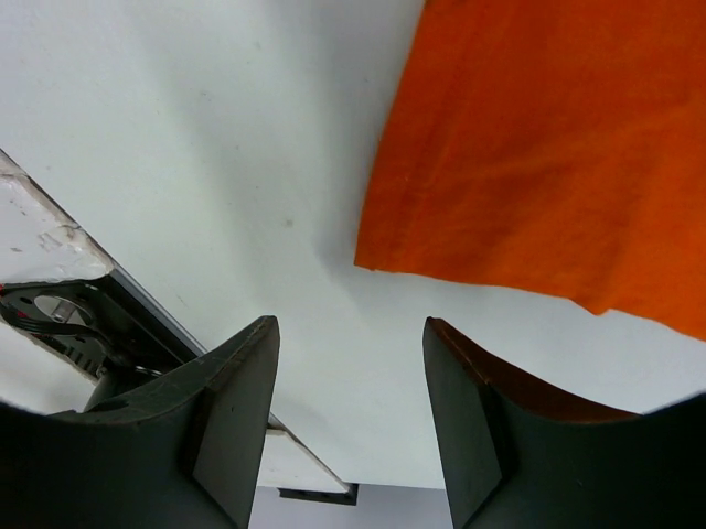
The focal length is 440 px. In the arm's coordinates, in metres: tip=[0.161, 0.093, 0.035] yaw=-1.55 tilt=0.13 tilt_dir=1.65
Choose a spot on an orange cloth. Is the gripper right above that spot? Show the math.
Orange cloth: pixel (541, 164)
Spot straight below the gripper: (358, 263)
Gap right in the image ≈ 0.053 m
Gap up in the image ≈ 0.050 m
Image right, in the arm's axes = (cos(yaw), sin(yaw)) = (cos(-1.55), sin(-1.55)) = (0.021, -1.000)
Image up, in the arm's axes = (-sin(yaw), cos(yaw)) = (1.000, 0.021)
Move = gap right × image right + gap up × image up = 0.053 × (0.021, -1.000) + 0.050 × (1.000, 0.021) = (0.051, -0.052) m
Target = tip + move = (0.161, 0.093) + (0.051, -0.052) = (0.212, 0.041) m
Distance to move = √(0.051² + (-0.052)²) = 0.073 m
Lined up (within 0.02 m)? 0.073 ≥ 0.02, so no
